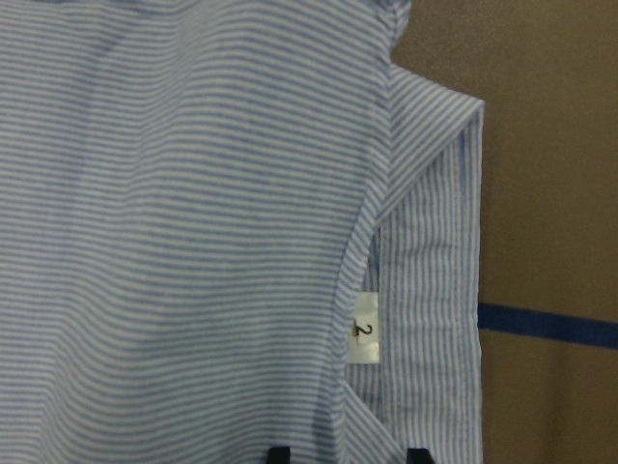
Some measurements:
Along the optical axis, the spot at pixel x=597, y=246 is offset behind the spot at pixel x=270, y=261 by 3.0 cm.
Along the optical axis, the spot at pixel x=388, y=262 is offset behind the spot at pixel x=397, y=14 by 2.3 cm.
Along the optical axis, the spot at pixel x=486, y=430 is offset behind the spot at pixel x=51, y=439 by 2.8 cm.
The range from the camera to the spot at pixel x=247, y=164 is 12.8 cm.
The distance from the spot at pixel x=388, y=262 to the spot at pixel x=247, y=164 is 6.6 cm.
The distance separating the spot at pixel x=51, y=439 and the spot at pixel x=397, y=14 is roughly 17.1 cm.
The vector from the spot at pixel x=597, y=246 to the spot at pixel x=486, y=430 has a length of 8.0 cm.
